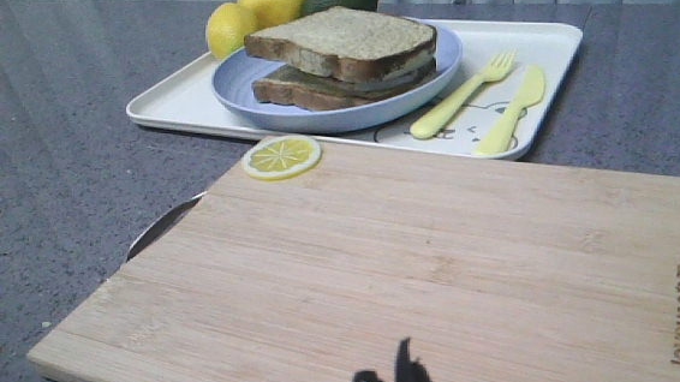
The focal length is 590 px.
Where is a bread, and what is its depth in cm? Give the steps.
Position in the image: (353, 46)
Edge pixels: (260, 30), (432, 58)
Size in pixels = sqrt((432 - 260)^2 + (58 - 30)^2) = 174 px
True size ≈ 15.2 cm
Distance = focal length * true size / size in pixels = 590 * 15.2 / 174 = 51.5 cm
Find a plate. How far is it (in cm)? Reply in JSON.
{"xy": [233, 78], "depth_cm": 55.1}
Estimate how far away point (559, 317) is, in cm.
28.5
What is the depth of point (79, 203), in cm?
45.4
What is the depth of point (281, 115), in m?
0.461
